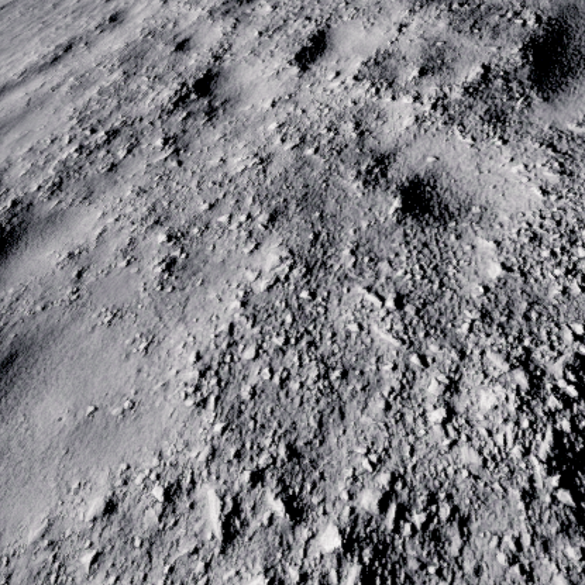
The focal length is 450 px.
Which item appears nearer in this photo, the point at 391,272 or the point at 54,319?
the point at 391,272

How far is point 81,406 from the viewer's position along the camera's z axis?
7.07 ft

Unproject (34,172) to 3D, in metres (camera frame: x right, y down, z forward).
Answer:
(-2.38, -1.10, 4.18)

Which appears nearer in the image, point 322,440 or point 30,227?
point 322,440

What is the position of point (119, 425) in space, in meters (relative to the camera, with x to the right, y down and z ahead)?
(-0.78, 0.60, 2.01)

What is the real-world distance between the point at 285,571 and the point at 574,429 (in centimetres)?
105

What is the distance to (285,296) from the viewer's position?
87.7 inches

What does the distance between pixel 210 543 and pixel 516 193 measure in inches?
79.8

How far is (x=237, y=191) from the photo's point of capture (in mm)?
2965

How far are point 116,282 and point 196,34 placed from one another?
387 cm

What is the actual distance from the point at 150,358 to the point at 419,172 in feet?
5.73

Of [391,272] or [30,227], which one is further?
[30,227]

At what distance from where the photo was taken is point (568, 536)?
1.28 metres

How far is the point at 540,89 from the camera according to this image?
2615 millimetres

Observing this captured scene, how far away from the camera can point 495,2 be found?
3.41 metres

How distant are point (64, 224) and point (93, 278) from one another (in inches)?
33.2

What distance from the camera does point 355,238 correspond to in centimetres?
234

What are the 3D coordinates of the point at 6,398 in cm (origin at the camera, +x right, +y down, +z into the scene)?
(-151, 56, 235)

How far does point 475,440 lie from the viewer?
60.2 inches

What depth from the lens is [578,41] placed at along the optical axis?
2771 millimetres

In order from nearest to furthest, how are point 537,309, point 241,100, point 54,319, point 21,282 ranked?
point 537,309 → point 54,319 → point 21,282 → point 241,100

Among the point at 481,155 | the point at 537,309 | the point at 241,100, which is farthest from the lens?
the point at 241,100

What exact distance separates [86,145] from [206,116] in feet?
4.08
